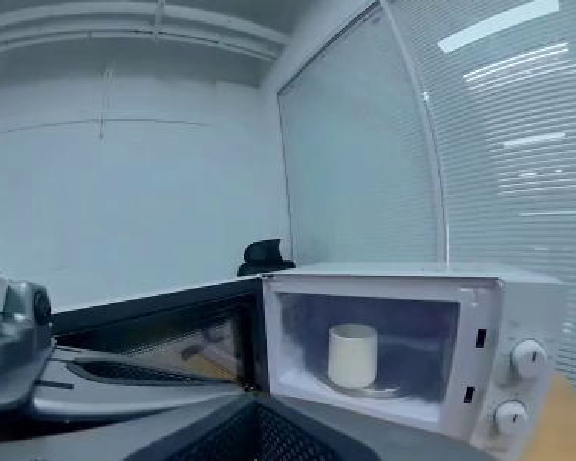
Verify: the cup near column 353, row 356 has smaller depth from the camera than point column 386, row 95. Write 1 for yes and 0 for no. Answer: 1
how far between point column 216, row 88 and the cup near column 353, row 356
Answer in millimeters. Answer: 2460 millimeters
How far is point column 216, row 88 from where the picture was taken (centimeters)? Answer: 207 centimeters
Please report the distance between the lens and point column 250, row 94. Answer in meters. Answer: 2.24 meters
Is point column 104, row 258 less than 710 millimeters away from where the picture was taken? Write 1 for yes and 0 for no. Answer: 0
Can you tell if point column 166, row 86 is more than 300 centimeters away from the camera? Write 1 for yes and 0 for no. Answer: 0
